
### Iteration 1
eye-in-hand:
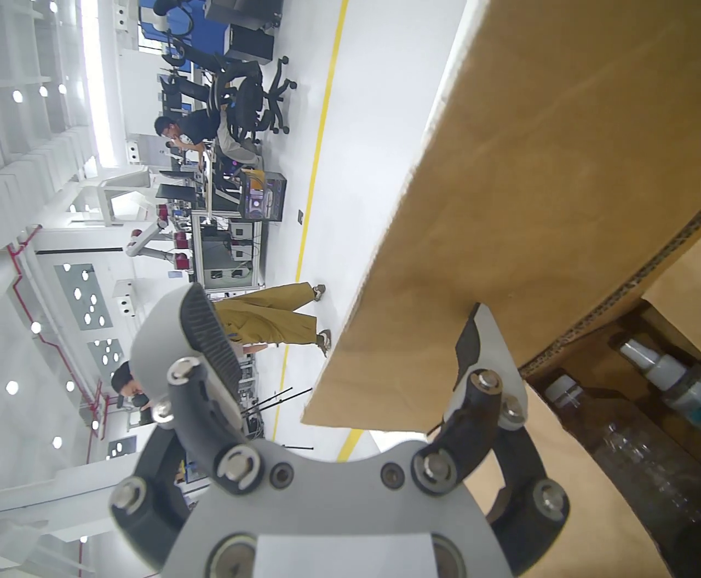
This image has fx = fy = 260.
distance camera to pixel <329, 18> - 1.74 m
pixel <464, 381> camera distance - 0.08 m

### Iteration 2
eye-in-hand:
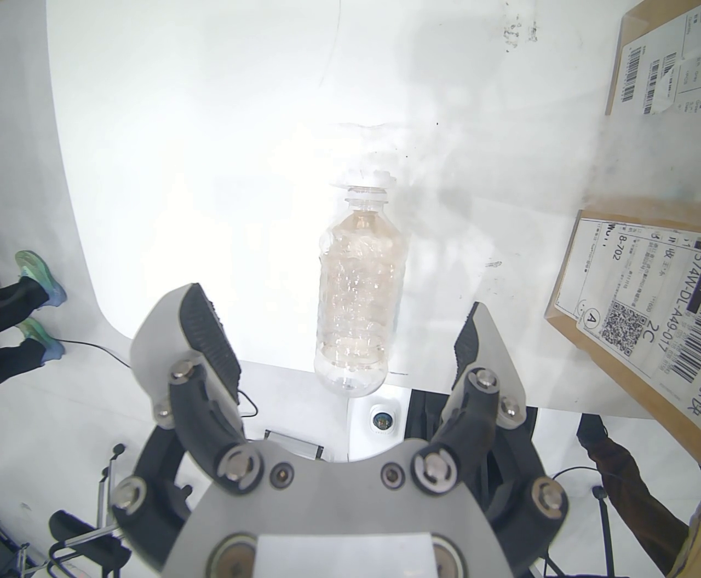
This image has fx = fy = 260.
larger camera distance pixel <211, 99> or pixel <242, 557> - pixel <211, 99>
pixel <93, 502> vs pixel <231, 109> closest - pixel <231, 109>

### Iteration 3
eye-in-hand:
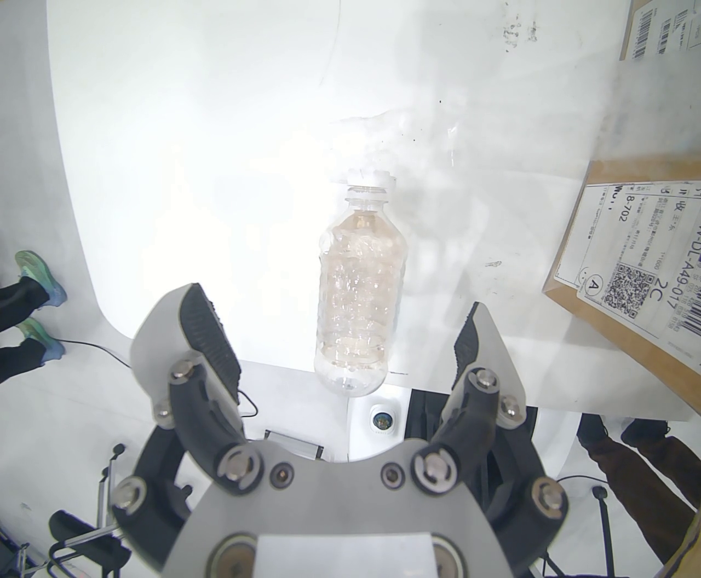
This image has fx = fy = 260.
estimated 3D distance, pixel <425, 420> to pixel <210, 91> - 0.81 m
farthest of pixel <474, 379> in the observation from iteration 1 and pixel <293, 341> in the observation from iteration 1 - pixel <293, 341> in the observation from iteration 1
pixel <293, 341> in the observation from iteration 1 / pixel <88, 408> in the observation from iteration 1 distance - 6.31 m
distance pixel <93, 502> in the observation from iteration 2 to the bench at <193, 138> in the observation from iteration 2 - 2.84 m
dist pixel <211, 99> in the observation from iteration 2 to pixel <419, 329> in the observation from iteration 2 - 0.28 m
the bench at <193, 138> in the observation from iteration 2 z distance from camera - 0.22 m
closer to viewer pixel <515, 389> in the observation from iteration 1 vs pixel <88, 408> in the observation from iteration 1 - pixel <515, 389> in the observation from iteration 1
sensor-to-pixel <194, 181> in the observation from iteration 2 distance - 0.24 m
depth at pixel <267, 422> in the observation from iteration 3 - 1.22 m
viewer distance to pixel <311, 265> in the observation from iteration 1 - 2.34 m
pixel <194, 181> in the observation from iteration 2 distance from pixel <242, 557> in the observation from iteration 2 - 0.27 m
